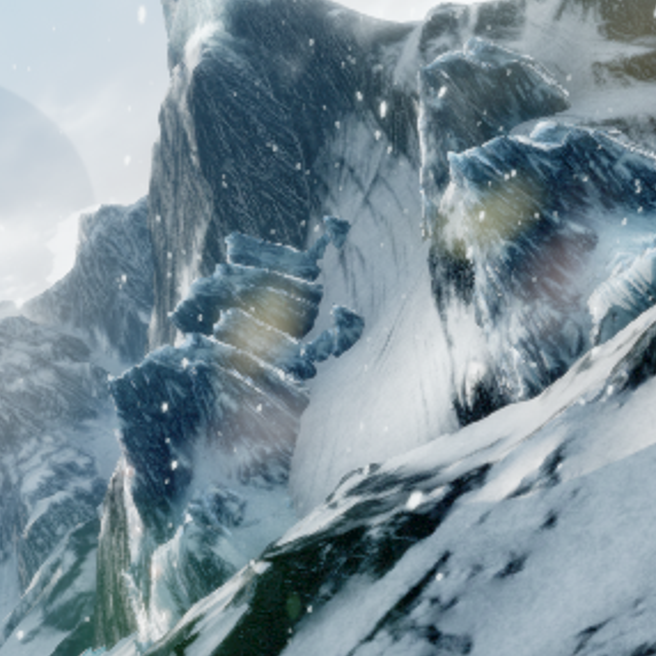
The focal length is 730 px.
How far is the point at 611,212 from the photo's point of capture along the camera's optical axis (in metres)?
17.6

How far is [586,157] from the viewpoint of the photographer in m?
18.8

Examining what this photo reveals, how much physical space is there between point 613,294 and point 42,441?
5880 cm

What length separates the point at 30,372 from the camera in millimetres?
70086

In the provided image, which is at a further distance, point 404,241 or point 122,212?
point 122,212

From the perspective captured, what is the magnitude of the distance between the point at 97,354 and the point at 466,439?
2518 inches

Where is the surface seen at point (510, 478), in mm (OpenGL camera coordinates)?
(2729, -2220, -10765)

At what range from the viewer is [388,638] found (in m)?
8.76

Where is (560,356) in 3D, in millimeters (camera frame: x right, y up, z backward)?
(5040, -602, -15460)

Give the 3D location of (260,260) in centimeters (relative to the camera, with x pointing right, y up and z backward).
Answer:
(-322, 337, -3638)

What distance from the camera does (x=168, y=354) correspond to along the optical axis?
2800 centimetres

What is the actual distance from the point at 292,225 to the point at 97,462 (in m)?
31.4

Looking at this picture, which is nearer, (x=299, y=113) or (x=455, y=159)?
(x=455, y=159)

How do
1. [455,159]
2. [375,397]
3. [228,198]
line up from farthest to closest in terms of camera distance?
1. [228,198]
2. [375,397]
3. [455,159]

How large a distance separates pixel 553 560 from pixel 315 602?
4.26m

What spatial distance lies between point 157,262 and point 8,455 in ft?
90.5

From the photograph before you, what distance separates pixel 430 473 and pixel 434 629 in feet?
22.0

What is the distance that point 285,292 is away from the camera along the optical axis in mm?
33379

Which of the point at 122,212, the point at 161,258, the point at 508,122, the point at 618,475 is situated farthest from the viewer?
the point at 122,212

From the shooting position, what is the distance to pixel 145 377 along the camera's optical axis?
27179mm

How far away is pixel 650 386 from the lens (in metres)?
10.1

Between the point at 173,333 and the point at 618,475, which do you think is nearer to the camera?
the point at 618,475

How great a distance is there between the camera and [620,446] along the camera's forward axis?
9274 mm
